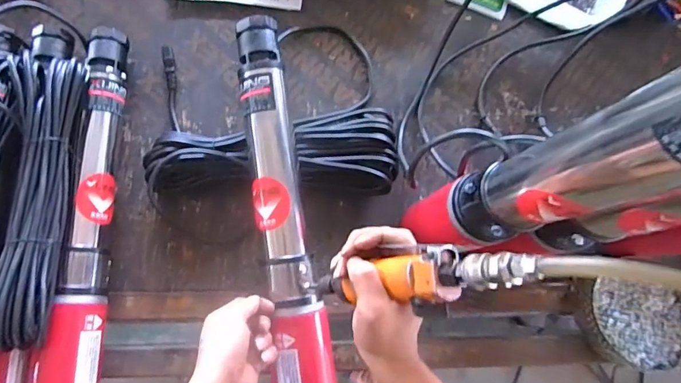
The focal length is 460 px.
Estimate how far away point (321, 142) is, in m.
0.612
